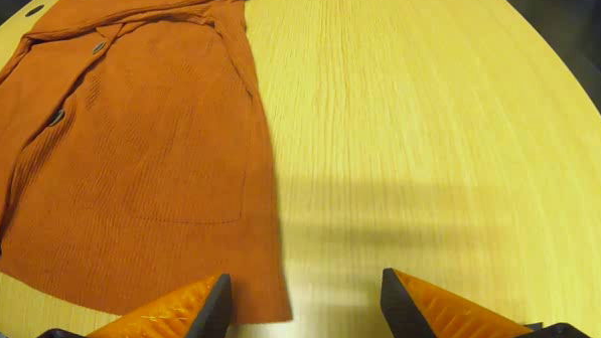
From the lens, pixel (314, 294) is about 18.1 centimetres away.
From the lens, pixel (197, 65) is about 30.9 centimetres away.
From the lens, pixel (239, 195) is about 22.2 centimetres away.
